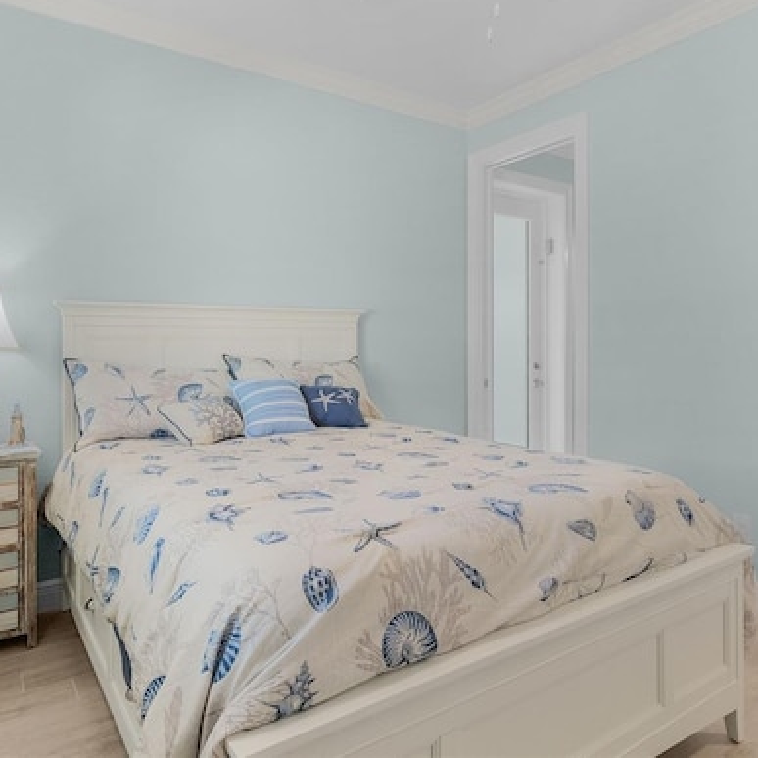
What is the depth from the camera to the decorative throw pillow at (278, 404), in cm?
267.0
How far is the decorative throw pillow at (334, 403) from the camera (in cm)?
285.7
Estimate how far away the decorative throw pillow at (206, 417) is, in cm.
248.8
